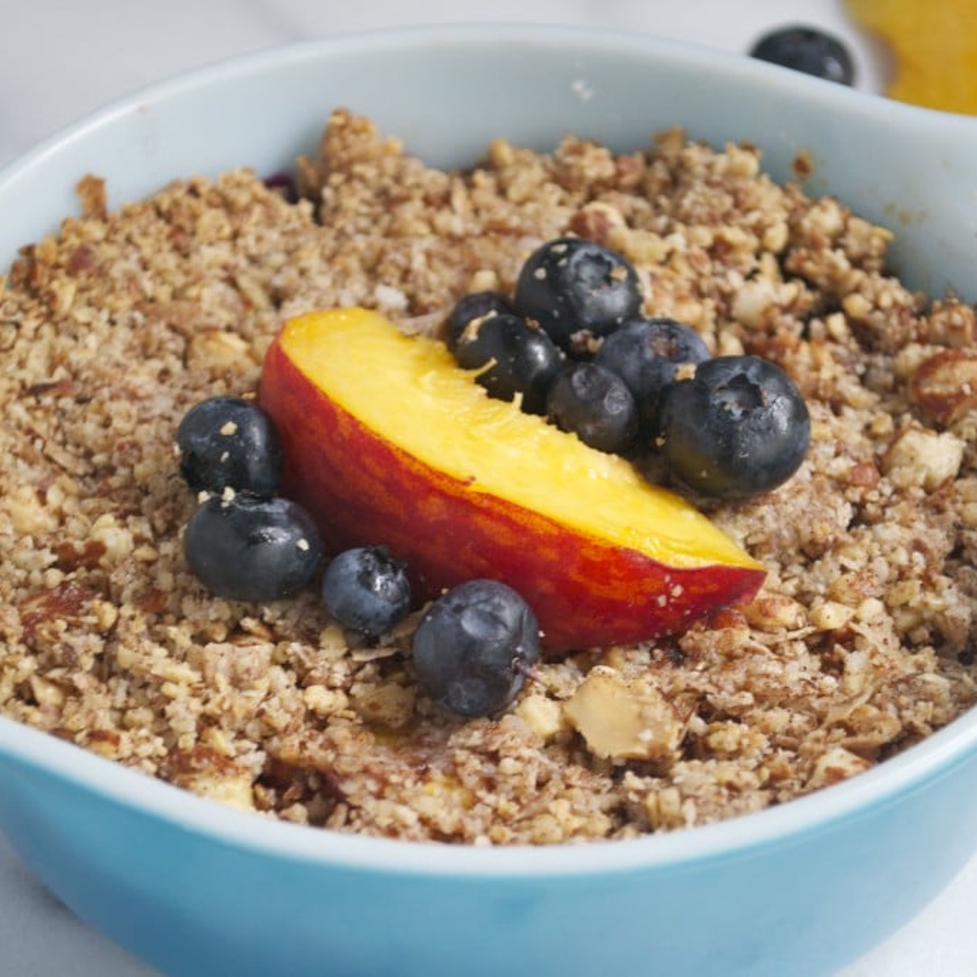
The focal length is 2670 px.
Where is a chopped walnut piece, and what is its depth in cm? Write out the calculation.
Location: (621, 717)
Endpoints: (571, 695), (674, 741)
Size in pixels = sqrt((674 - 571)^2 + (741 - 695)^2) = 113 px
Actual size ≈ 1.2 cm
Depth = focal length * actual size / size in pixels = 2670 * 1.2 / 113 = 28.4 cm
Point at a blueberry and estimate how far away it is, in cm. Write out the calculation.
Location: (734, 428)
Endpoints: (661, 447), (807, 408)
Size in pixels = sqrt((807 - 661)^2 + (447 - 408)^2) = 151 px
Actual size ≈ 1.7 cm
Depth = focal length * actual size / size in pixels = 2670 * 1.7 / 151 = 30.1 cm
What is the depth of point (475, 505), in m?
0.299
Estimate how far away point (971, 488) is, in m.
0.320
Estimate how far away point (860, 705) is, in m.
0.292
